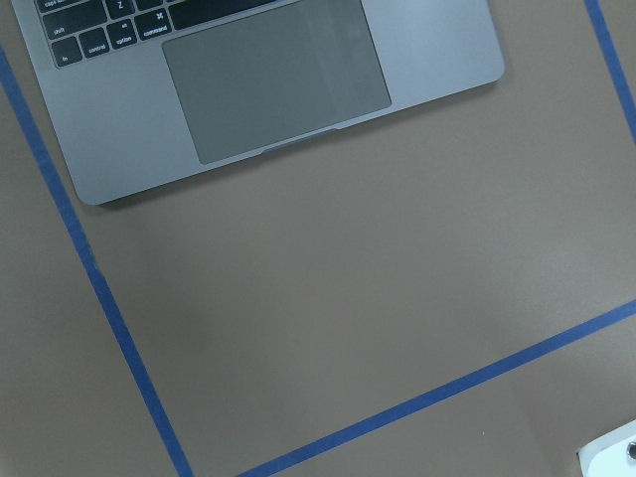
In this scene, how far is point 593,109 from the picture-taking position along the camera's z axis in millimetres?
334

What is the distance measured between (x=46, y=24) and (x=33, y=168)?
0.10 metres

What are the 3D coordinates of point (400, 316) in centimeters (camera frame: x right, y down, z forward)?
(6.0, 5.5, 33.3)

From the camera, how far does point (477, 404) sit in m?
0.34

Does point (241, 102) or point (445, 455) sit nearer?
point (241, 102)

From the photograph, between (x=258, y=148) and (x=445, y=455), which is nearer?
(x=258, y=148)

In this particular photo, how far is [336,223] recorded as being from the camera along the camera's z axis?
0.33 meters

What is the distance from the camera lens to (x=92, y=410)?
0.32 m

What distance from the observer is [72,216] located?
31.5 centimetres

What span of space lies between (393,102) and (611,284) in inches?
8.30

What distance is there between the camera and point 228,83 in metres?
0.31

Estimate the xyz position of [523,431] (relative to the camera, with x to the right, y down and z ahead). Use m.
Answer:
(0.153, 0.142, 0.342)

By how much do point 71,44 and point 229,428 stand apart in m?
0.28

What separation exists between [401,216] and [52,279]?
24.7 centimetres

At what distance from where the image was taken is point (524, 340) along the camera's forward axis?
0.34 meters

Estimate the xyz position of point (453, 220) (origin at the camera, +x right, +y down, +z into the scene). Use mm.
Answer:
(97, -15, 331)

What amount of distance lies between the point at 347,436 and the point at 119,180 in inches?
9.47

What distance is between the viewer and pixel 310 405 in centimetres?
33.2

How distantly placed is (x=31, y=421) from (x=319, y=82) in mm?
308

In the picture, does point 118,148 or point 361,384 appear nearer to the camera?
point 118,148

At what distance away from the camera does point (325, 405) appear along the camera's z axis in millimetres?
332
